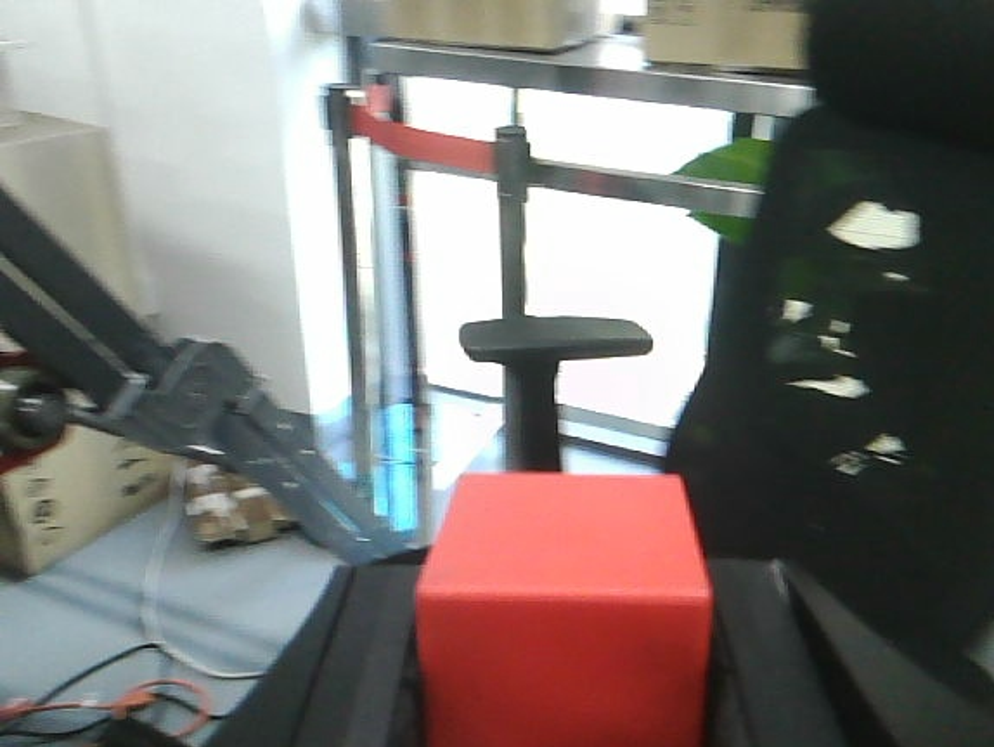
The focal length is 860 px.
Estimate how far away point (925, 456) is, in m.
0.79
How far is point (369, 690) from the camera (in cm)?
8.2
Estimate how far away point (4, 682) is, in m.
1.42
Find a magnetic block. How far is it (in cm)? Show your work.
Position in the image: (561, 652)
Edge pixels: (416, 647), (709, 654)
Size in pixels = √((709 − 416)² + (654 − 647)²) = 293 px
True size ≈ 3.0 cm
Distance = focal length × true size ÷ size in pixels = 860 × 3.0 ÷ 293 = 8.8 cm
